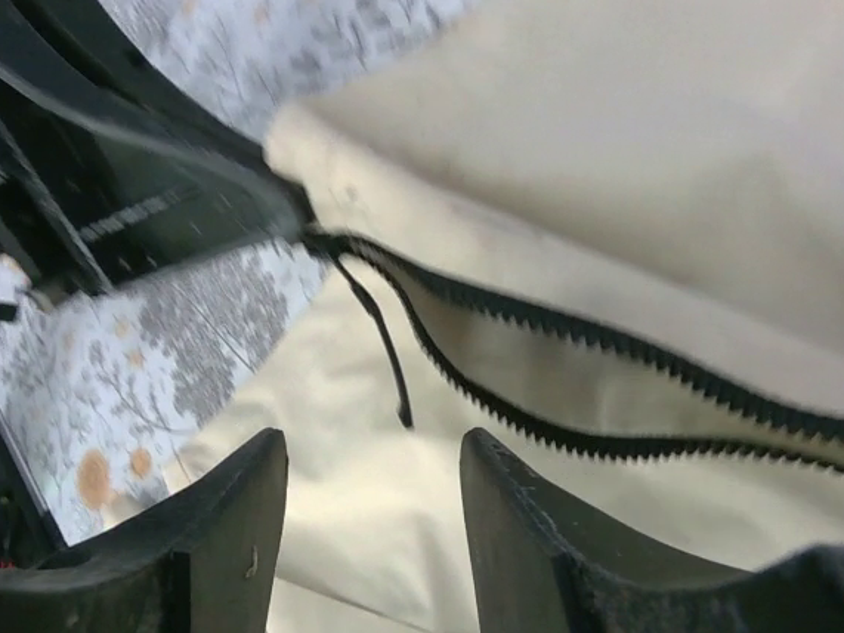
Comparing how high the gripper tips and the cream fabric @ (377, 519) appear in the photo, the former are higher.
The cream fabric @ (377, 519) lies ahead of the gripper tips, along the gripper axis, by 4.5 centimeters.
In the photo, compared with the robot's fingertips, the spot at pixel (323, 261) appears higher.
